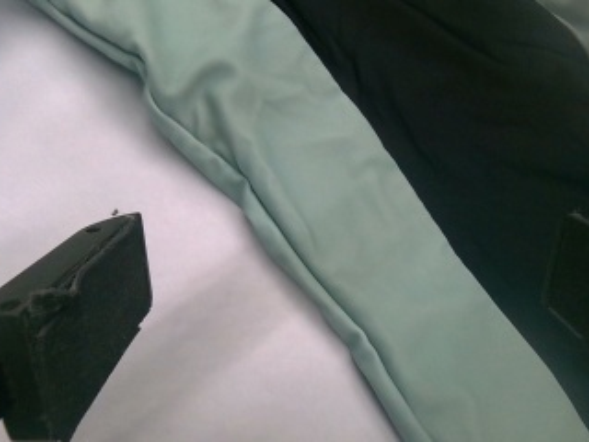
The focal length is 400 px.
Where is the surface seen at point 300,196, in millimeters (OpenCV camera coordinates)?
(2, -9, 143)

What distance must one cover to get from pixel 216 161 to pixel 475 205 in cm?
11.3

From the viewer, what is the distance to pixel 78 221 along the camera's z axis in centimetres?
13.0

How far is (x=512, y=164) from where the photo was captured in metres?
0.192

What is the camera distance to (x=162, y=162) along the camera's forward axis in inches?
5.79

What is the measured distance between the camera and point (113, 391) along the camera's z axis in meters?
0.113

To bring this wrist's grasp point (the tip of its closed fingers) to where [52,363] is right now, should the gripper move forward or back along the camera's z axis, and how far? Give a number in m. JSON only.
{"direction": "back", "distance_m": 0.053}

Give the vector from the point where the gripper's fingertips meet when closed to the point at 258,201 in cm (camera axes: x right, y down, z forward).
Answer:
(-2.5, -1.3, 2.9)

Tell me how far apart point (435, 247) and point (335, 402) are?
0.232 ft

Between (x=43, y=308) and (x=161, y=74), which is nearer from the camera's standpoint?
(x=43, y=308)

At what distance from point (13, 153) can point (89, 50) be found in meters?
0.053

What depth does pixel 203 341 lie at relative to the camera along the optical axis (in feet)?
0.409

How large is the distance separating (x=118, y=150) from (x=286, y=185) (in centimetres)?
6.2

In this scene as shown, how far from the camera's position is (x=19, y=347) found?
2.16 inches

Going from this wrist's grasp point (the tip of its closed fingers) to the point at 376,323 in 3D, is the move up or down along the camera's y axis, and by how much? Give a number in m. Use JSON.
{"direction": "down", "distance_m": 0.028}

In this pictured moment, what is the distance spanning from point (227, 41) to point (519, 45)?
0.178 meters

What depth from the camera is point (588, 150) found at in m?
0.213

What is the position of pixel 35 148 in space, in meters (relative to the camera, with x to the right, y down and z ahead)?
(-0.088, -0.025, 0.137)

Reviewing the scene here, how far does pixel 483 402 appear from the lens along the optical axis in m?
0.135

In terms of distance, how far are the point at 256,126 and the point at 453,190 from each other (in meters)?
0.092

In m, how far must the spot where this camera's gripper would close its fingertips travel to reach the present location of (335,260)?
0.028

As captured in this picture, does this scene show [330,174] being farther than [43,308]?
Yes

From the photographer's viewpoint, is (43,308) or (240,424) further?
(240,424)

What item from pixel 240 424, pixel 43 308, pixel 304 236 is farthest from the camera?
pixel 304 236

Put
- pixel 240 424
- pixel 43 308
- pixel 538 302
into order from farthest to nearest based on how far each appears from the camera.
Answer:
pixel 538 302, pixel 240 424, pixel 43 308

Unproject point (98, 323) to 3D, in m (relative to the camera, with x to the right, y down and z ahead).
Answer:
(-0.034, 0.018, 0.070)

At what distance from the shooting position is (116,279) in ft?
0.244
